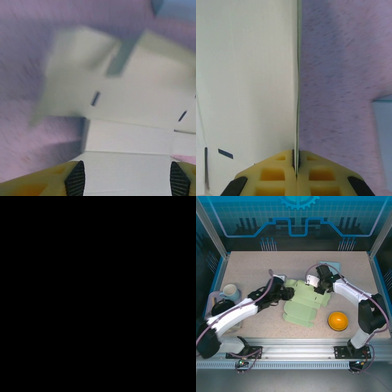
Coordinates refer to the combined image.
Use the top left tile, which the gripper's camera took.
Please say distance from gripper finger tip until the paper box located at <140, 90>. 16.1 cm
